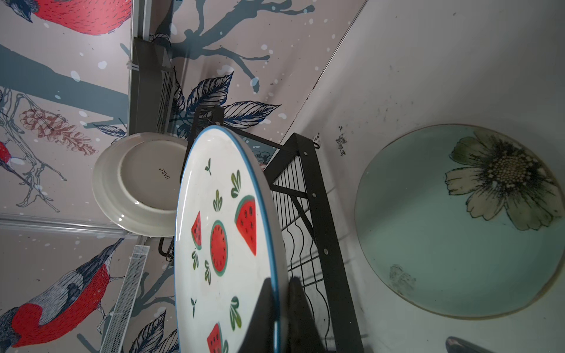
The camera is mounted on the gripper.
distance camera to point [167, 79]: 39 centimetres.
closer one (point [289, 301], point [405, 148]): Point [289, 301].
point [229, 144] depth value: 14 centimetres.
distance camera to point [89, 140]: 61 centimetres.
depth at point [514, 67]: 21 centimetres.
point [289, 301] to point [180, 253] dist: 20 centimetres.
